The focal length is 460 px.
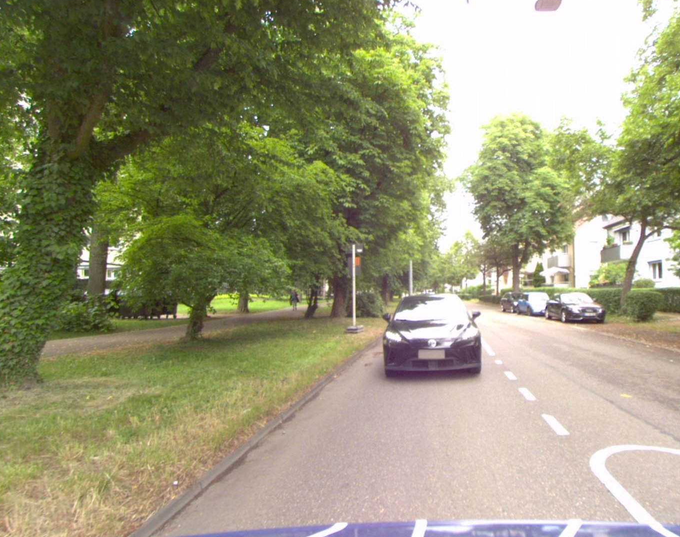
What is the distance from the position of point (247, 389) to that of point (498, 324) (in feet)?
52.0

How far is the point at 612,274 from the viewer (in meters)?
28.7

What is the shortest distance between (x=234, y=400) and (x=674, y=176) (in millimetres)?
13429

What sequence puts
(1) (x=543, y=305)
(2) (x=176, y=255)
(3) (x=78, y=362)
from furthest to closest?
(1) (x=543, y=305)
(3) (x=78, y=362)
(2) (x=176, y=255)

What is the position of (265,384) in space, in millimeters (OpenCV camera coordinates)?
(-1101, 1863, 7542)

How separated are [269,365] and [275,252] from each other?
3.42m

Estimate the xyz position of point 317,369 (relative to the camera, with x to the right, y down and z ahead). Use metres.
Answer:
(-0.34, 2.01, 9.14)

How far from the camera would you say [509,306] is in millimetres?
29935

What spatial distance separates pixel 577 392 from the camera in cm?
654

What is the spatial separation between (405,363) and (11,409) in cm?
508

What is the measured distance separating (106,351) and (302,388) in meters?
7.26

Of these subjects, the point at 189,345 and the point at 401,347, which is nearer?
the point at 401,347

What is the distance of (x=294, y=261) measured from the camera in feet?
44.3

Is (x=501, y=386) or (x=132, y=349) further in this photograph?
(x=132, y=349)

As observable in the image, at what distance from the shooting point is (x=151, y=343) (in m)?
14.2

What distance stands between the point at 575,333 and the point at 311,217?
996cm

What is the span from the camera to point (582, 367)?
339 inches

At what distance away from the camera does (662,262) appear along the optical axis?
27.4 meters

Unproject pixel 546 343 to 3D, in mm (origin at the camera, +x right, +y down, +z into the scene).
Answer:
(6254, 2228, 12679)

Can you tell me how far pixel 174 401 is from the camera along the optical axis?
21.2ft

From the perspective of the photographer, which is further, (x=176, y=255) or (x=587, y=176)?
(x=587, y=176)

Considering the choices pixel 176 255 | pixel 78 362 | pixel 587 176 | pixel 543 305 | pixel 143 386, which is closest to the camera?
pixel 143 386

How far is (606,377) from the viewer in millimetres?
7571
